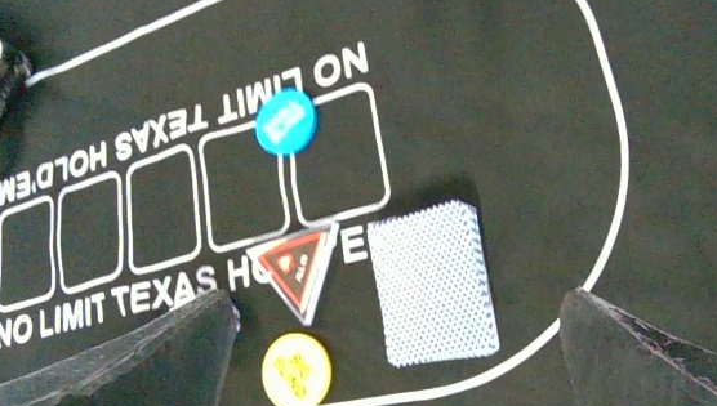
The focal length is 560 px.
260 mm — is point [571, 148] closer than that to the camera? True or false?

False.

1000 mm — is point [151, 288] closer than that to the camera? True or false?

True.

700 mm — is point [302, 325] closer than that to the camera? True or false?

True.

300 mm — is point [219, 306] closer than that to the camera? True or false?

True.

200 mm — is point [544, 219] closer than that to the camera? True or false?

False.

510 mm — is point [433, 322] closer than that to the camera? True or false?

True.

